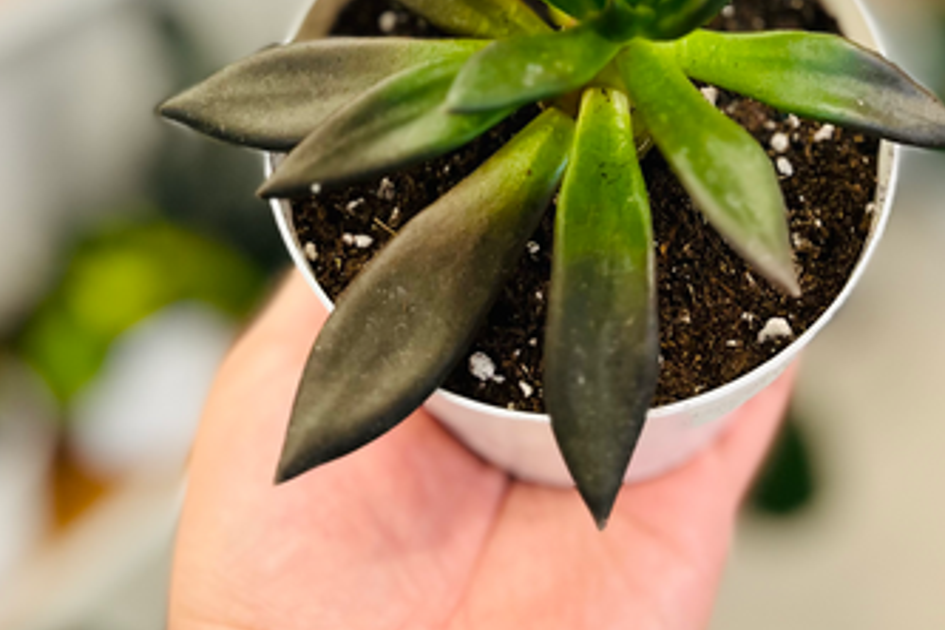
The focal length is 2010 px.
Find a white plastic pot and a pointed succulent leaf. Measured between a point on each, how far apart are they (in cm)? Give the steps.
White plastic pot: pixel (679, 418), depth ≈ 30.2 cm
Pointed succulent leaf: pixel (600, 305), depth ≈ 26.6 cm
Gap across the image ≈ 2.5 cm
Depth gap = 30.2 - 26.6 = 3.6 cm
Straight-line distance = √(gap across the image² + depth gap²) = √(2.5² + 3.6²) = 4.4 cm
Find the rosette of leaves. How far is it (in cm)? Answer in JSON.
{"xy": [560, 61], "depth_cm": 27.2}
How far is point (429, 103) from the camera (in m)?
0.271
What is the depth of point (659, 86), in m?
0.280
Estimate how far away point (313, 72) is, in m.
0.283
